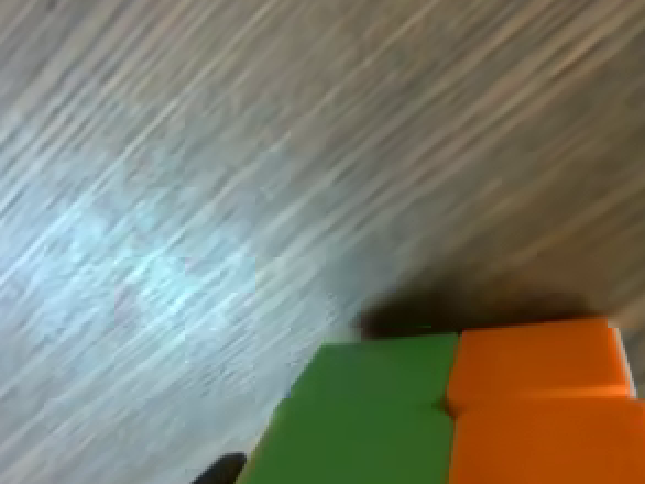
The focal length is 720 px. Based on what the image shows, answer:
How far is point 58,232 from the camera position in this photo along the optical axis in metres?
0.142

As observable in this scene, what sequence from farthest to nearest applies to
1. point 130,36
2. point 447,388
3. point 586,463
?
point 130,36
point 447,388
point 586,463

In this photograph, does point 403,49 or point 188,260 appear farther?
point 188,260

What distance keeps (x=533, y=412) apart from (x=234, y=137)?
0.066 meters

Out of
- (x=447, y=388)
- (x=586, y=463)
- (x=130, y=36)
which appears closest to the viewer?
(x=586, y=463)

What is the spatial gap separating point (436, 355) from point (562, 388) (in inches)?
0.89

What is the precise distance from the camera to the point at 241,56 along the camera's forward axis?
0.385ft

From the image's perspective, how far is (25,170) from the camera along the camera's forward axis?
0.139 m

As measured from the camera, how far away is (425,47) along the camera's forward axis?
0.349 ft

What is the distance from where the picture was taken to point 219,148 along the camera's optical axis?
0.124 m

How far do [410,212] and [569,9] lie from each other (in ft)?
0.131

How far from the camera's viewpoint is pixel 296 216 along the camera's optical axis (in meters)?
0.124

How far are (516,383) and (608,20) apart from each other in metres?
0.053

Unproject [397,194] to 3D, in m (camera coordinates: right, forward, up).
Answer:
(0.013, 0.116, 0.008)

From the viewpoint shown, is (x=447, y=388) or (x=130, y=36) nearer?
(x=447, y=388)

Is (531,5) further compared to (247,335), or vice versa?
(247,335)

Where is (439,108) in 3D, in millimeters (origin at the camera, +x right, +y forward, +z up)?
(18, 109, 21)

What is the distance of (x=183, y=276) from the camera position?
13.6 centimetres

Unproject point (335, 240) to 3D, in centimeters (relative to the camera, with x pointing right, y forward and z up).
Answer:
(0.3, 12.3, 0.0)

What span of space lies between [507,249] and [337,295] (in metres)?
0.031

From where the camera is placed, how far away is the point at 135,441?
6.03 inches

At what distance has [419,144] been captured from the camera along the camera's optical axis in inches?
4.40
